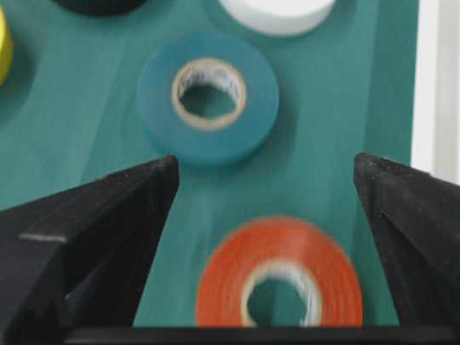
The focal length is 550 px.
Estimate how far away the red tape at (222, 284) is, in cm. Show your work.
True size ≈ 6.9 cm
Edges: (203, 272), (354, 271)
Size in pixels = sqrt((354 - 203)^2 + (272 - 271)^2) = 151 px
Distance = focal length * true size / size in pixels = 550 * 6.9 / 151 = 25.1 cm
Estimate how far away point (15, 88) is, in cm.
28.1
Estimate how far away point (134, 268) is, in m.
0.13
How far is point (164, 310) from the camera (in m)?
0.25
